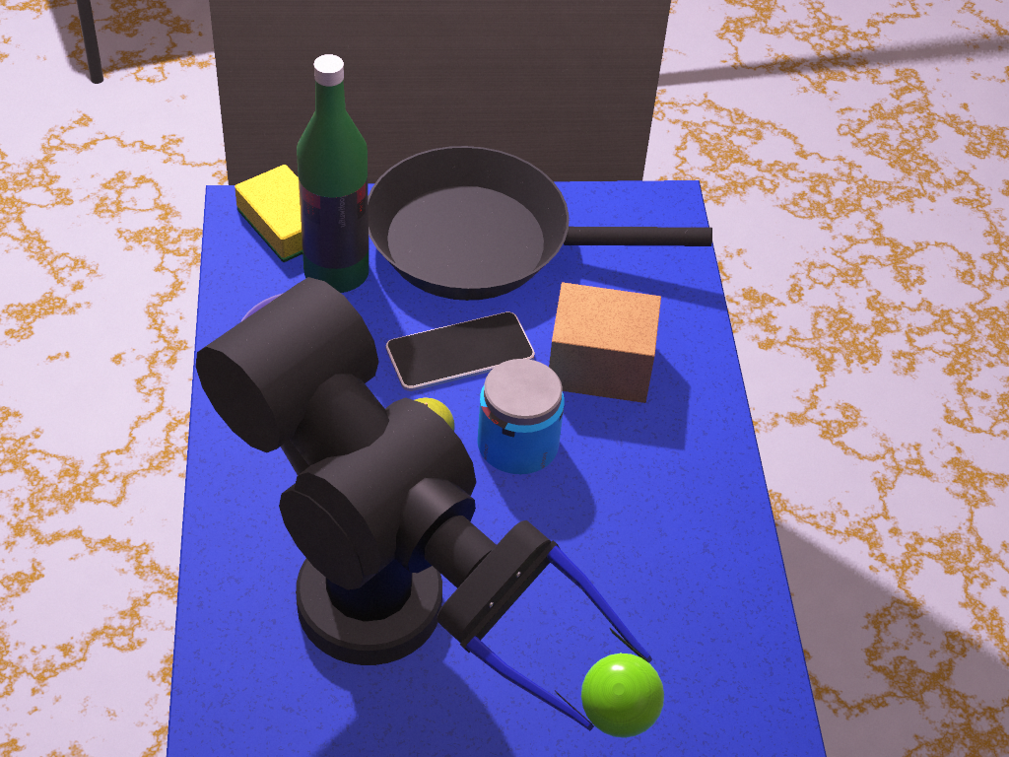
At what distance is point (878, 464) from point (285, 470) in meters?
1.508

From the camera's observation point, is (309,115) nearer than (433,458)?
No

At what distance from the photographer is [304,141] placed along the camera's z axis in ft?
5.607

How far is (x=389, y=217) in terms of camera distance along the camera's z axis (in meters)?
1.921

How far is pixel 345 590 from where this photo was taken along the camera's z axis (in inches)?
58.83

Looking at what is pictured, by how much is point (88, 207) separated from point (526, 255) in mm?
1577

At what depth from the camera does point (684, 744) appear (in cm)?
149.8

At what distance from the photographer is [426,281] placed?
5.927 feet

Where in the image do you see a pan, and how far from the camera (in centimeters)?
(485, 223), 193.1 centimeters

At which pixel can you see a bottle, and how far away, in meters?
(333, 186), 1.723 meters

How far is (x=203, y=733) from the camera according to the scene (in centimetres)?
147.9

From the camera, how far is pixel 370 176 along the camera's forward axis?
95.40 inches

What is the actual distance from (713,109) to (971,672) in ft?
4.662

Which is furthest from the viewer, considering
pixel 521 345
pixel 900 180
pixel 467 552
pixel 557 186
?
pixel 900 180

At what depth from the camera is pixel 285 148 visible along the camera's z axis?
2368 millimetres

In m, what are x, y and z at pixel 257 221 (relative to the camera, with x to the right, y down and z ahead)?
(-0.290, -0.185, 1.885)

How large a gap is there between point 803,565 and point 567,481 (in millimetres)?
1156

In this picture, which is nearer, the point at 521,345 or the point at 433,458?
the point at 433,458

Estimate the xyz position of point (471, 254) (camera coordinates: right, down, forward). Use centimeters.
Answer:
(-3.9, -14.6, 189.5)
